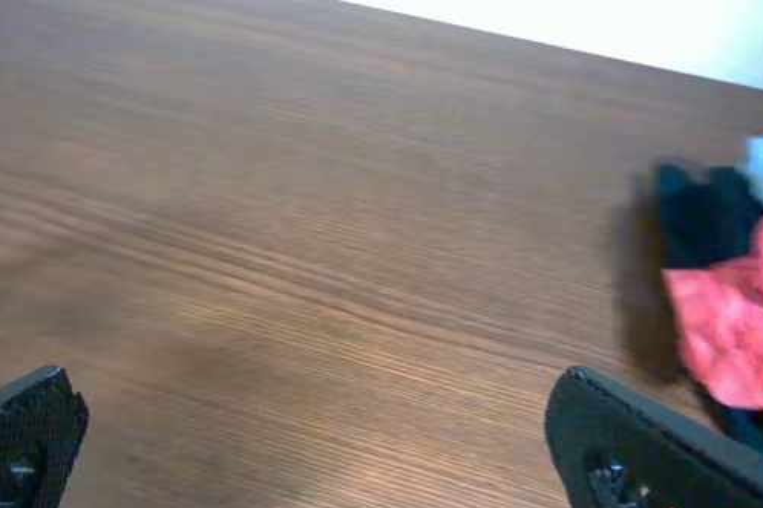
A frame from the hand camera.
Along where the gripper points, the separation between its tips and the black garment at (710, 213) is 24.0 cm.
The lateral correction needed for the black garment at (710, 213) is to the right.
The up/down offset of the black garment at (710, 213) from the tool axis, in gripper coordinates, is 2.7 cm down.
